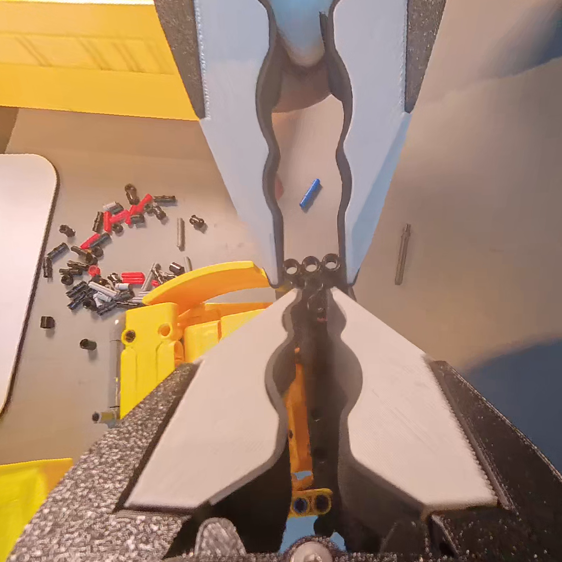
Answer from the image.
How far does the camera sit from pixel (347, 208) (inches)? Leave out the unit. 5.5
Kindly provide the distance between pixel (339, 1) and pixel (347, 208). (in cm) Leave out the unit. 6.4
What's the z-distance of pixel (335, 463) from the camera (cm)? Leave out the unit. 12.8
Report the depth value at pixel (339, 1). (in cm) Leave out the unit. 13.2
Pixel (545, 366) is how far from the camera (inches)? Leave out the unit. 8.3
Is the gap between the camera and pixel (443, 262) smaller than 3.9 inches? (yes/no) no
